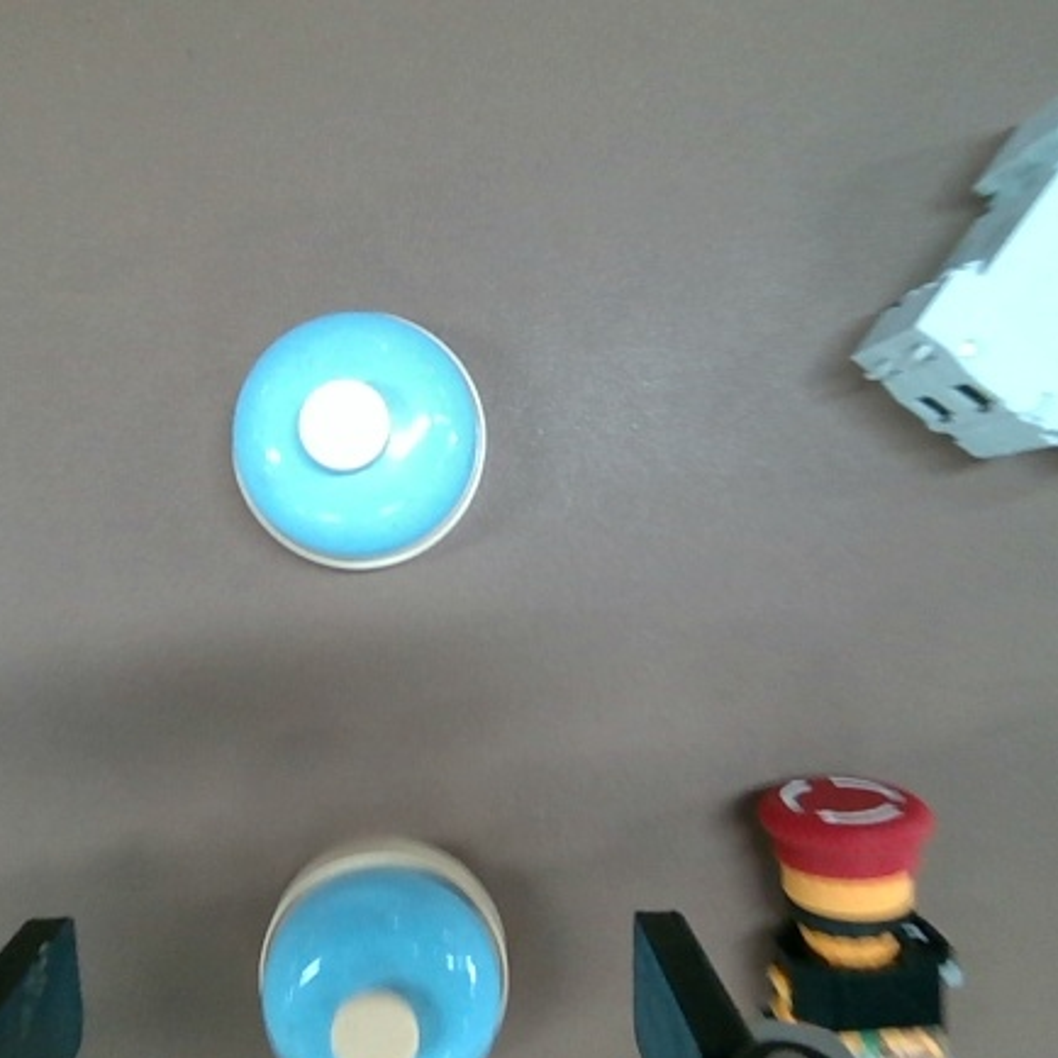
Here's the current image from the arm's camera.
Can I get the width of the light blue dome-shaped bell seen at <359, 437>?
58 millimetres

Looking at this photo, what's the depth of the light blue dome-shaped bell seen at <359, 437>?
205 millimetres

